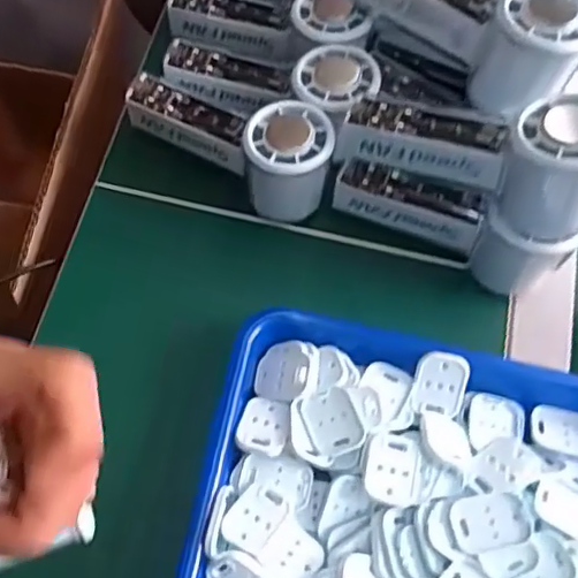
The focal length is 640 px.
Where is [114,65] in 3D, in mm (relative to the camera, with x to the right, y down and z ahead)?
(-227, -285, 850)

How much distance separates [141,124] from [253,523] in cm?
29.5

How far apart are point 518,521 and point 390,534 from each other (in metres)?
0.07

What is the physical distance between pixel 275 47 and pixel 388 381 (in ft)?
0.84

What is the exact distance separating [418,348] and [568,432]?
4.02 inches

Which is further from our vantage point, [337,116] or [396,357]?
[337,116]

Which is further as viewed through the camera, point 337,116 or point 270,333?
point 337,116

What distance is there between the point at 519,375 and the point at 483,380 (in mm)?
20

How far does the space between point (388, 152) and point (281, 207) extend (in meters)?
0.08

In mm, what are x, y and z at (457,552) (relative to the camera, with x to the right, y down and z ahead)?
(89, 141, 342)

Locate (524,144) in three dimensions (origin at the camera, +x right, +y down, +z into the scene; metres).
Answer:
(0.121, -0.073, 0.368)

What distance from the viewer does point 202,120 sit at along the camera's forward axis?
0.45m

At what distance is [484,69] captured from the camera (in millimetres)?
440

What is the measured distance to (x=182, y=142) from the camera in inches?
18.27

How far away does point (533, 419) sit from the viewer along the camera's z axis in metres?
0.40

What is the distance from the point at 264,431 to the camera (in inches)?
14.28

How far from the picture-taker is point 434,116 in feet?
1.34

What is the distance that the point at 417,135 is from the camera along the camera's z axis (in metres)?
0.41

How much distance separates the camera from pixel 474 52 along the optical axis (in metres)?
0.44

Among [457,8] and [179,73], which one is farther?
[179,73]

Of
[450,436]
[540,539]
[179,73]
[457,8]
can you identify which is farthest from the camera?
[179,73]

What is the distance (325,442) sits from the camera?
1.193ft

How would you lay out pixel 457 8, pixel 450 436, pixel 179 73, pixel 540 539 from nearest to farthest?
1. pixel 540 539
2. pixel 450 436
3. pixel 457 8
4. pixel 179 73
